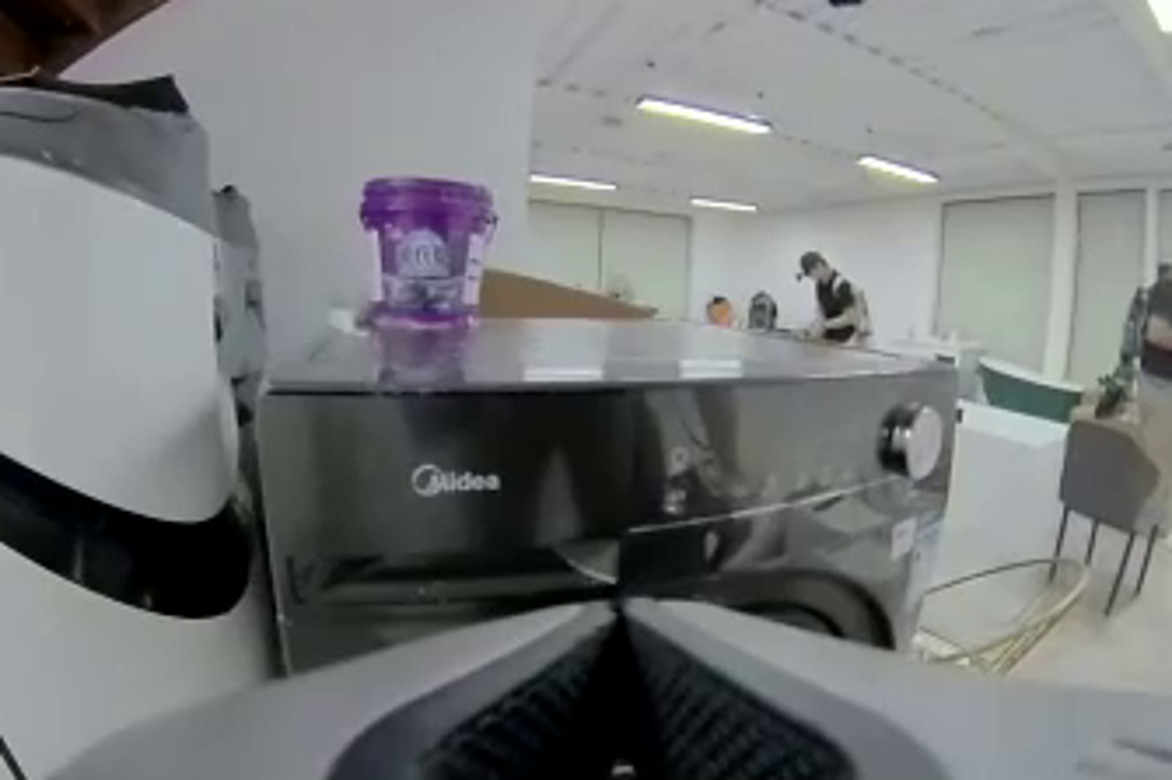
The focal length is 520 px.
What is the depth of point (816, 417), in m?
0.367
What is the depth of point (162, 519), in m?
0.364
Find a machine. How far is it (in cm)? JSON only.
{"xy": [589, 477], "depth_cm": 29.7}
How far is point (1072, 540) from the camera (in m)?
1.997
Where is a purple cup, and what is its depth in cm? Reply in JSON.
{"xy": [425, 246], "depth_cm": 57.4}
